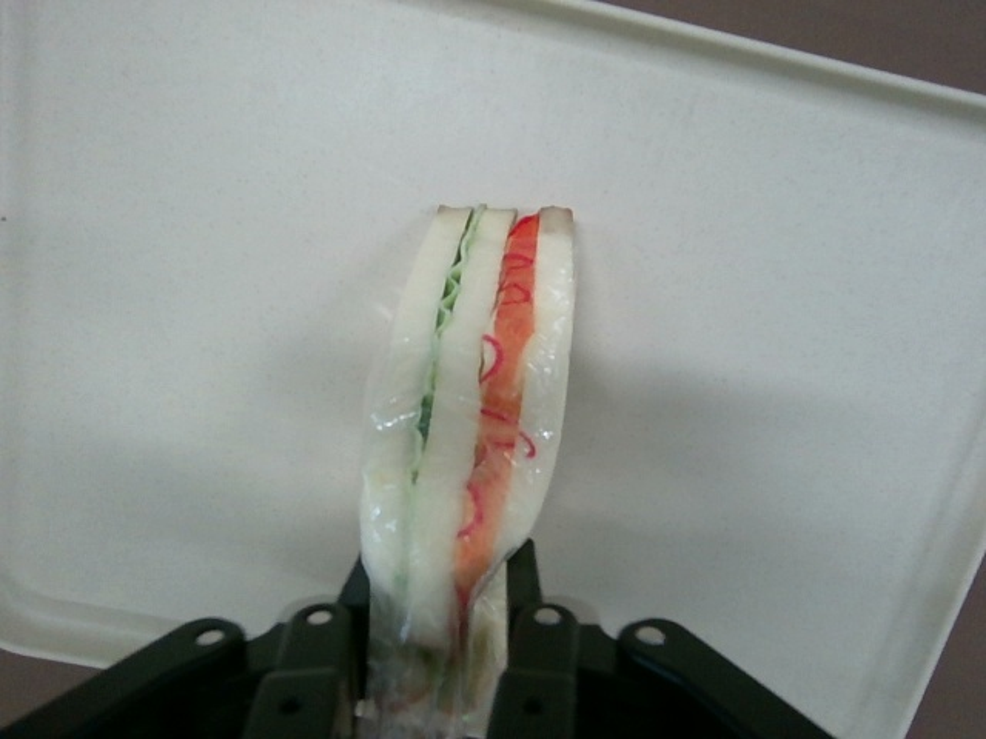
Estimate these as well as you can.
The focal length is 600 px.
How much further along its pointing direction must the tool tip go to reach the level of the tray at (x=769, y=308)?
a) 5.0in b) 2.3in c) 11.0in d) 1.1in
b) 2.3in

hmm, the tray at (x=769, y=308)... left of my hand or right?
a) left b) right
b) right

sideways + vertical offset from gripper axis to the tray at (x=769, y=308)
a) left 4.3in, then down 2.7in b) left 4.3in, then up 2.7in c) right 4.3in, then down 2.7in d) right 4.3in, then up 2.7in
d) right 4.3in, then up 2.7in

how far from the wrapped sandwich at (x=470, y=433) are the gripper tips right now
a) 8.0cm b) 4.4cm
b) 4.4cm

